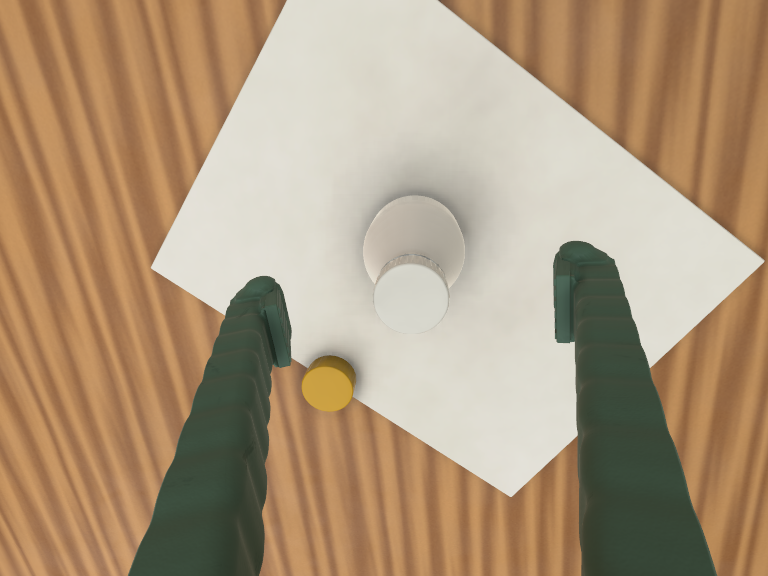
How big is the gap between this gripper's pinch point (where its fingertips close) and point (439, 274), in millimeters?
50

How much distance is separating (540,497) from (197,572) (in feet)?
1.192

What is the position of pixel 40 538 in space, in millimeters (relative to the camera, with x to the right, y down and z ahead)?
(-349, 254, 434)

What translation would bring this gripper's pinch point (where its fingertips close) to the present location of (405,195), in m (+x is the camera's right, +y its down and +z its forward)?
(-0.003, -0.066, 0.058)

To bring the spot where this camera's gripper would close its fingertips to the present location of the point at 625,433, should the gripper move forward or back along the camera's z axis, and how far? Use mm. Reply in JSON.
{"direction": "back", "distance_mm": 143}

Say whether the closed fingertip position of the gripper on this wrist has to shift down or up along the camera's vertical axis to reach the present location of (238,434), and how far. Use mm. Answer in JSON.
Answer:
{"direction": "down", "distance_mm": 35}

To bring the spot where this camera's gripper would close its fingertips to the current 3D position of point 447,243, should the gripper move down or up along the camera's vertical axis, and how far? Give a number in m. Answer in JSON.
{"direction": "up", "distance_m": 0.028}

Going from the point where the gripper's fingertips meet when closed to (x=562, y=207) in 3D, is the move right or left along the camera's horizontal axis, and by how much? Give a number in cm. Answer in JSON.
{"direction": "right", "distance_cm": 10.2}

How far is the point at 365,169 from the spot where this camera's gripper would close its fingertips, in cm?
10.4

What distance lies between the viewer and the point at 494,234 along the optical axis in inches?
11.62

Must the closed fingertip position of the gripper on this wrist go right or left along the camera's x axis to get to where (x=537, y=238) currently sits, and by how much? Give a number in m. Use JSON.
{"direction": "right", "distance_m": 0.088}

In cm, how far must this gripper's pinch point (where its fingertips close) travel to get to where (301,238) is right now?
11.3

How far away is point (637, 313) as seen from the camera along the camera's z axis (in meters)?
0.305

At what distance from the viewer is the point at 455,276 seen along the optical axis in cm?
25.4

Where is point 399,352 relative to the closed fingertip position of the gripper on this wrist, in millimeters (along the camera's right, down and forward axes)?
(-5, 46, 97)

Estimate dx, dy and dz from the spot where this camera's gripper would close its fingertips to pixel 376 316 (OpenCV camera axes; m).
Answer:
(-0.023, 0.018, 0.089)

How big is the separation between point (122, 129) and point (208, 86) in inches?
2.77

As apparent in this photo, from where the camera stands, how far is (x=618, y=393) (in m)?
0.103

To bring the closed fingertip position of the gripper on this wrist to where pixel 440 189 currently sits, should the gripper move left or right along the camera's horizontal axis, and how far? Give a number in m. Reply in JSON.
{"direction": "right", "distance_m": 0.021}

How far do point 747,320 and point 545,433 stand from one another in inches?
6.45
